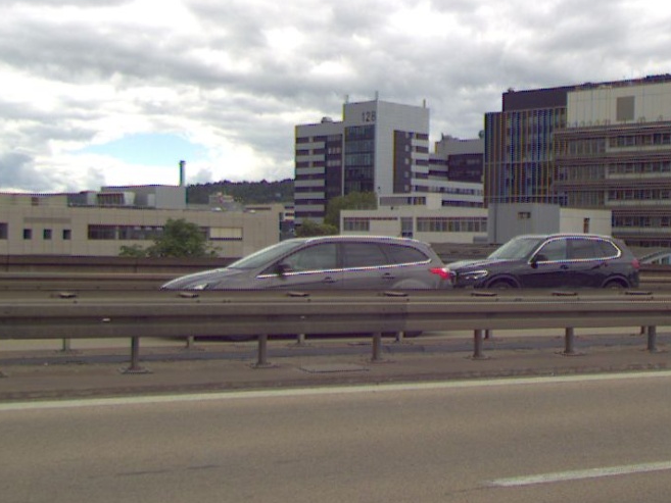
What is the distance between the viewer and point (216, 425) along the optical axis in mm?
7439

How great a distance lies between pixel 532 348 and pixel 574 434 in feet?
15.0

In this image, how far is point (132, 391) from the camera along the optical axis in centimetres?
877

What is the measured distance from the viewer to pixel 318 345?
1151 cm

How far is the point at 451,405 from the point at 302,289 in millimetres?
4045

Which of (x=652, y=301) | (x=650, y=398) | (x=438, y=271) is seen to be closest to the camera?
(x=650, y=398)

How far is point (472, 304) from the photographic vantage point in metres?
11.4

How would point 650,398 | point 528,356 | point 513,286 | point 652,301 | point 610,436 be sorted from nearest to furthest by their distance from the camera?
point 610,436 → point 650,398 → point 528,356 → point 652,301 → point 513,286

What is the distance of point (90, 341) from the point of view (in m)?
11.3

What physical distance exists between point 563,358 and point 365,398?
11.5 feet

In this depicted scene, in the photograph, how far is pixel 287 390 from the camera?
29.2 ft

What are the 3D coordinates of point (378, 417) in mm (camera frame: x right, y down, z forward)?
(338, 1219, 7687)

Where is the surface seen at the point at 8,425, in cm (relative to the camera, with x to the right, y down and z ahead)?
(-225, 117, 722)

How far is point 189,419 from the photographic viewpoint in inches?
300

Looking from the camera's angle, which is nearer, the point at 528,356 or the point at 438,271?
the point at 528,356

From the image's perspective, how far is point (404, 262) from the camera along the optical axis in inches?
589

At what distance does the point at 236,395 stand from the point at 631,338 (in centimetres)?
649

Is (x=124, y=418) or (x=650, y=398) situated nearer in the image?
(x=124, y=418)

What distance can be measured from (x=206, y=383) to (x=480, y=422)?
2.79 m

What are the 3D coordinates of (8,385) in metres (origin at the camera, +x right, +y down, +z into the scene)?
(-2.73, 1.08, 8.76)

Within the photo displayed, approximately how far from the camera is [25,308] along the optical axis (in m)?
9.44

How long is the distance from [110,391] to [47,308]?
1232mm

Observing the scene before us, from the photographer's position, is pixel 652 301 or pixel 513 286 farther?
pixel 513 286
